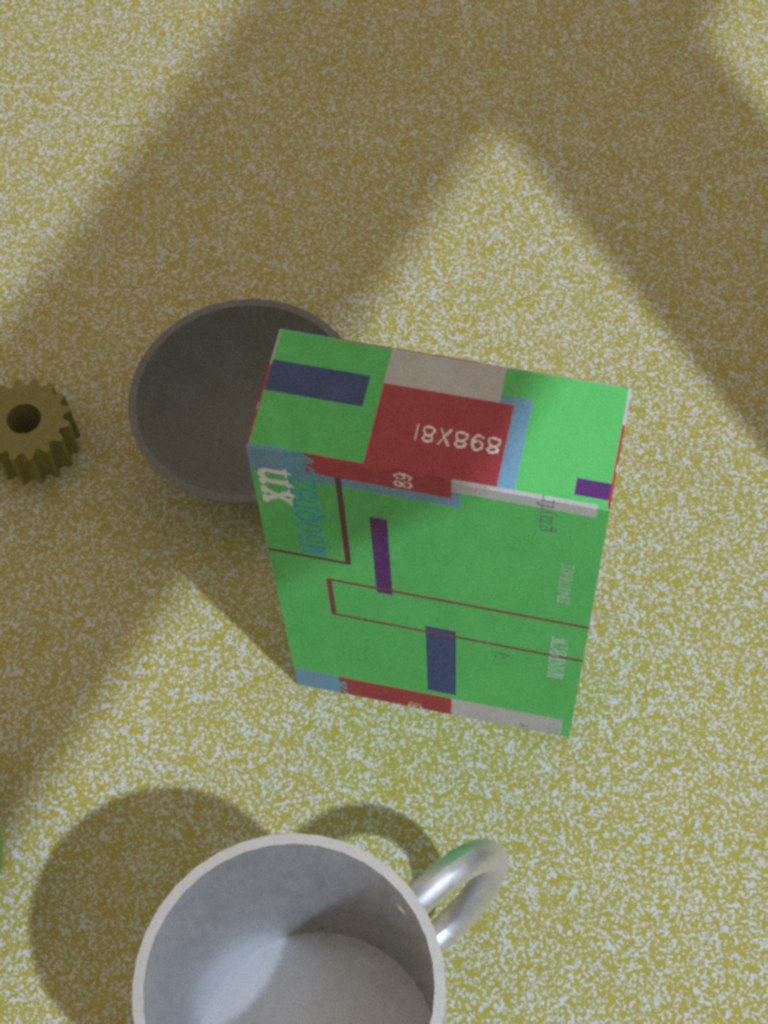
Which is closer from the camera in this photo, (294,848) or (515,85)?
(294,848)

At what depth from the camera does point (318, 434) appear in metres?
0.472

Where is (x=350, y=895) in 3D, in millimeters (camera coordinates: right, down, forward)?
(-10, 117, 534)

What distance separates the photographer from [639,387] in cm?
68.3

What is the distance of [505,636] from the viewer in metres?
0.550

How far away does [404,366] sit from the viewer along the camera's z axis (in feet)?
1.578

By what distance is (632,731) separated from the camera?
2.035 feet

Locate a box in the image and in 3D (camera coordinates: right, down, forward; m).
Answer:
(435, 524), at (0.014, 0.004, 0.490)

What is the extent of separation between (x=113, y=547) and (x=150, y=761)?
0.285 ft

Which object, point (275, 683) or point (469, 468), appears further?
point (275, 683)

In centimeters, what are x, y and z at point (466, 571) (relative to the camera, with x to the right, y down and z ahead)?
(2.4, 1.7, 51.3)

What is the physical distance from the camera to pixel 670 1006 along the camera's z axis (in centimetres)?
57.7

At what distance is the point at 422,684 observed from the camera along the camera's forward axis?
604mm

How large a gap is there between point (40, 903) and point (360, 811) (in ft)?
0.375

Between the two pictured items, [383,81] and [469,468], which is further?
[383,81]

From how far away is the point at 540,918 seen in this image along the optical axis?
23.29 inches

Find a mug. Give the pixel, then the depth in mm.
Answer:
(309, 935), 588 mm

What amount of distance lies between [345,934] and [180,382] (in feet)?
0.730

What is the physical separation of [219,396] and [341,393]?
21.3 cm
